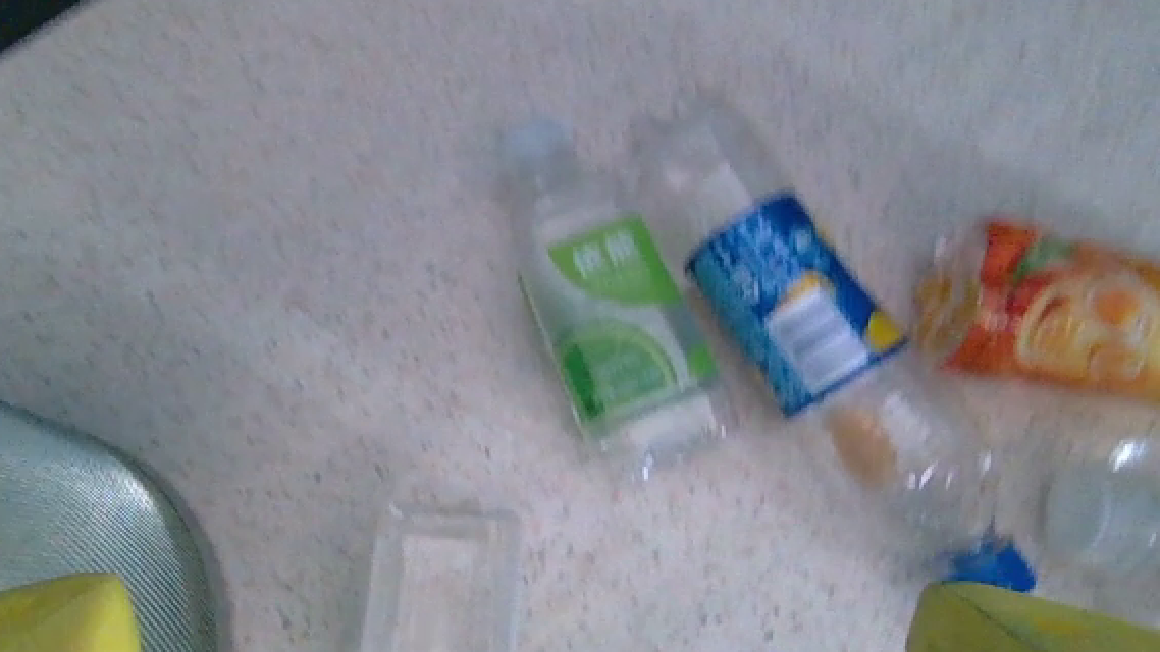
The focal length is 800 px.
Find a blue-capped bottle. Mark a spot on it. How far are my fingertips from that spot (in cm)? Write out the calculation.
Where the fingertips would meet: pixel (518, 618), depth ~ 9.3 cm
Blue-capped bottle: pixel (726, 216), depth ~ 31.7 cm
Forward = object depth - fingertip depth = 31.7 - 9.3 = 22.4 cm
Right of the fingertips ~ 8.6 cm
Down from the fingertips ~ -7.8 cm
Total distance = sqrt(forward**2 + right**2 + down**2) = sqrt(22.4**2 + 8.6**2 + (-7.8)**2) = 25.2 cm
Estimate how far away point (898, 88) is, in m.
0.39
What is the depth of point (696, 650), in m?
0.32
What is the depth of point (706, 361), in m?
0.31
